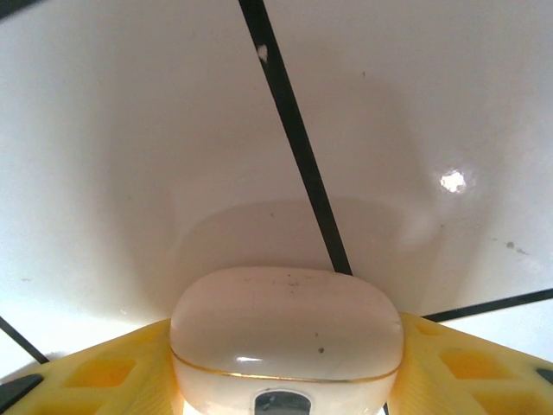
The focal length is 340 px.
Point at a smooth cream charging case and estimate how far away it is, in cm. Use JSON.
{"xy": [270, 341], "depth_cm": 6.9}
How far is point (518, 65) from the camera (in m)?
0.060
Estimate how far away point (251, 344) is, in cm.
6.9
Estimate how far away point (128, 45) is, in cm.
6.0
